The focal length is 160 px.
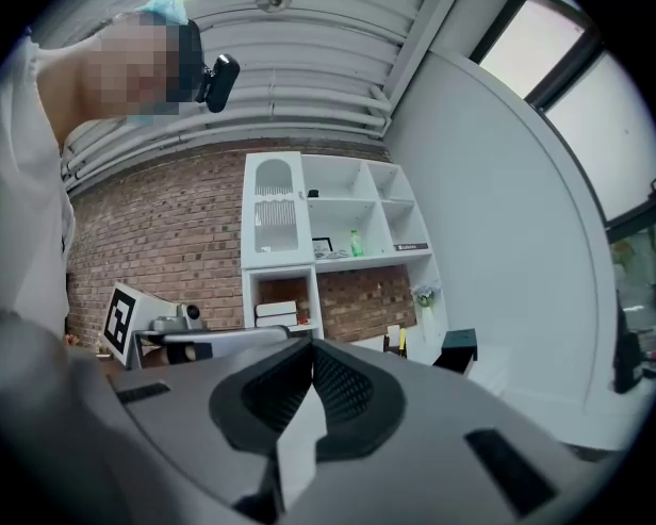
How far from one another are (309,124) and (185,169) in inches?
44.15

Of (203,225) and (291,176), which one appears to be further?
(203,225)

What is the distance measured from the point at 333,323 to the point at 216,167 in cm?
145.5

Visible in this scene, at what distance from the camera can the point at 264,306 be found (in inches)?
24.50

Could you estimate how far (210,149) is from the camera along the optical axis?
3.376ft

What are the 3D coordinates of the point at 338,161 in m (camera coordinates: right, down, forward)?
(0.069, -0.616, 0.887)

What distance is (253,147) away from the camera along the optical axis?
112.5 centimetres

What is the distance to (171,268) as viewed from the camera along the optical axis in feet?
2.503

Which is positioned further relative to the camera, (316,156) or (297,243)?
(316,156)

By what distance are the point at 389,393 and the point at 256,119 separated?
5.886ft

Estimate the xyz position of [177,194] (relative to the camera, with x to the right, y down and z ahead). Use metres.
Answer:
(-1.137, -0.527, 0.871)

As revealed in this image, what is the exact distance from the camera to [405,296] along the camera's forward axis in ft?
3.594

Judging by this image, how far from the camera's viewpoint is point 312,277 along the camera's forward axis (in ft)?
2.164

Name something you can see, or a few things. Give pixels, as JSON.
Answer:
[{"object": "box", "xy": [459, 348]}]

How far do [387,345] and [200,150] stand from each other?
2006 mm

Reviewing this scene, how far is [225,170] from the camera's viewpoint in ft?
3.308

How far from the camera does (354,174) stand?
100.9 centimetres

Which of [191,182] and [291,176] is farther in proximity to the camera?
[191,182]
